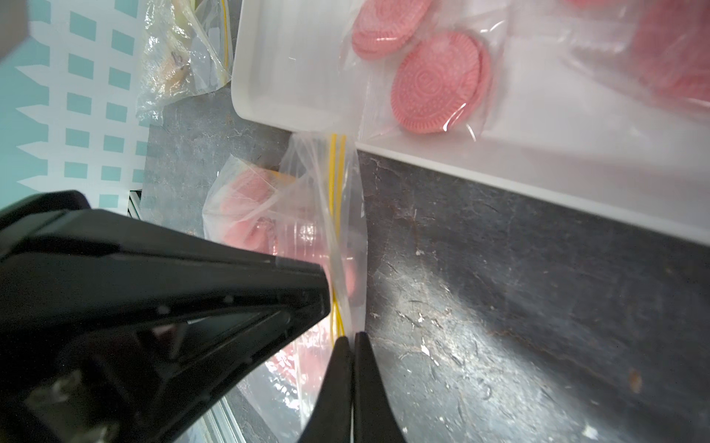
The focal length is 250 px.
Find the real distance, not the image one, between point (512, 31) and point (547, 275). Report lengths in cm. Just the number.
9.6
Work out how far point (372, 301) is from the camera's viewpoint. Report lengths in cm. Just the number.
15.4
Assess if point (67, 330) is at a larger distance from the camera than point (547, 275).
nope
